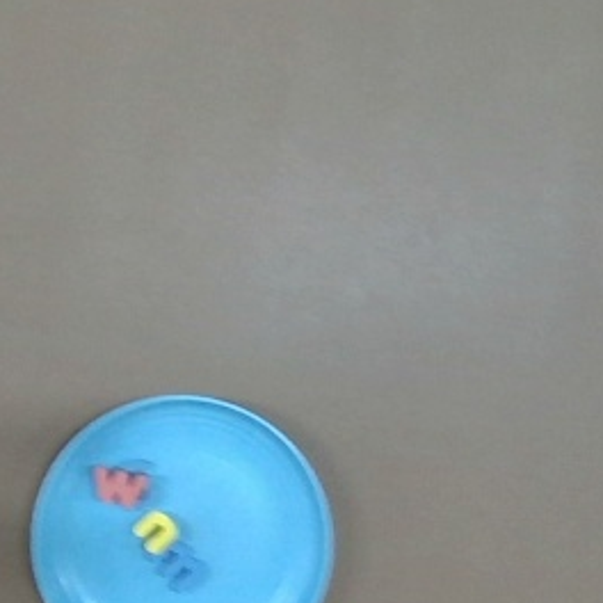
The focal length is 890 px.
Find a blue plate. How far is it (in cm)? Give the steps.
Location: (181, 519)
Opposite edges: (33, 542), (332, 542)
Apparent size = 332 - 33 = 299 px
Actual size: about 19.8 cm
Depth = focal length * actual size / apparent size = 890 * 19.8 / 299 = 58.9 cm
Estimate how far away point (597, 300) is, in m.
0.599
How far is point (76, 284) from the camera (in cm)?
59.8
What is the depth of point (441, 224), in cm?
59.6
